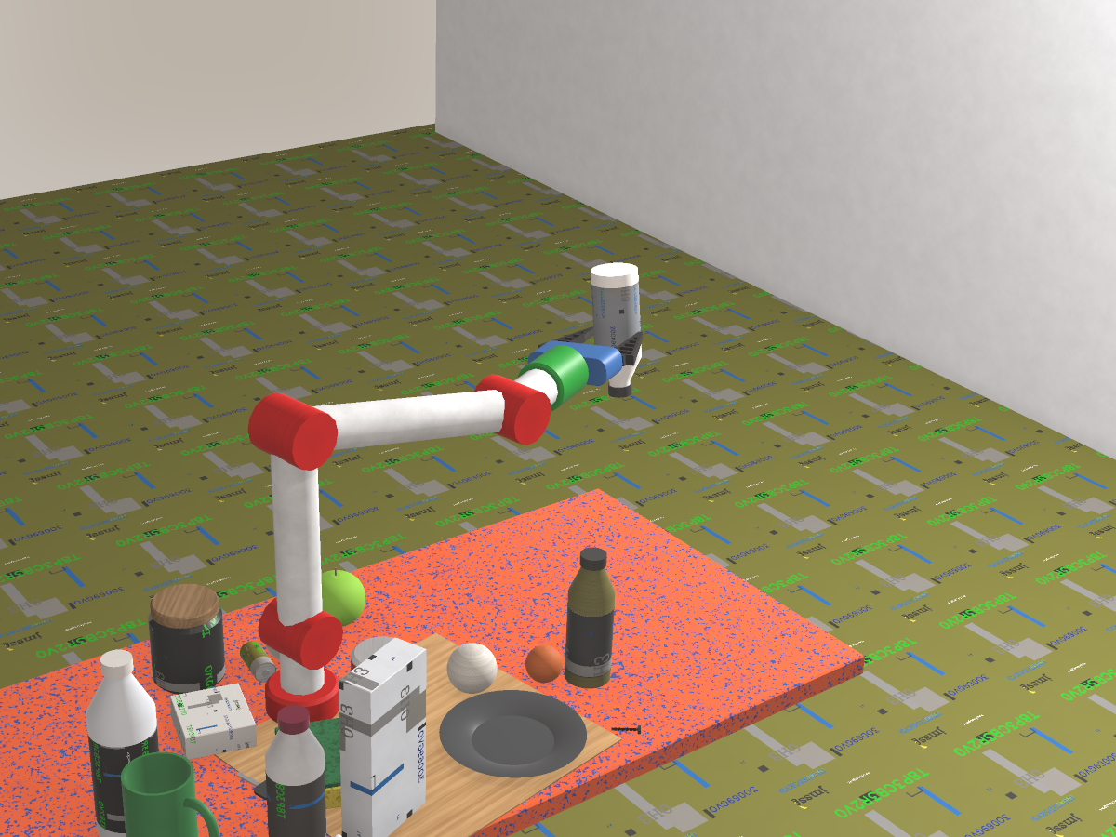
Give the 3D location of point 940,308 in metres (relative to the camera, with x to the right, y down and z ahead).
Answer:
(1.090, -0.314, 5.060)

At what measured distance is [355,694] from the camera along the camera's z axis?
5.541 ft

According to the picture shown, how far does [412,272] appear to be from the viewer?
5701mm

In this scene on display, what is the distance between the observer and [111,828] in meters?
1.75

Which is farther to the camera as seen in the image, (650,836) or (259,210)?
(259,210)

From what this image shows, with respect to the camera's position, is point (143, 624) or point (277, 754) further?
point (143, 624)

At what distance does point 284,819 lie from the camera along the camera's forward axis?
1.72m

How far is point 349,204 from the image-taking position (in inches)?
247.26

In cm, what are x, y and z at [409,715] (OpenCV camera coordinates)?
(-14.6, 29.3, 175.4)

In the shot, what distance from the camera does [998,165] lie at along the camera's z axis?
476.7cm

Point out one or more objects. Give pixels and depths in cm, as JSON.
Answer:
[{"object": "ball", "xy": [471, 668], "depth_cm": 197.6}]

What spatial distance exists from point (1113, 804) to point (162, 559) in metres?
2.10

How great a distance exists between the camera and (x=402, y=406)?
1.88 metres

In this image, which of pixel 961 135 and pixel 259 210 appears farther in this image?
pixel 259 210

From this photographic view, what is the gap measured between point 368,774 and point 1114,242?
3312 mm

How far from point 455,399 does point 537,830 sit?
151.4 cm

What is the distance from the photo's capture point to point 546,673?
2.01 m

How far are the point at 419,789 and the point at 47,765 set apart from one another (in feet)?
1.31
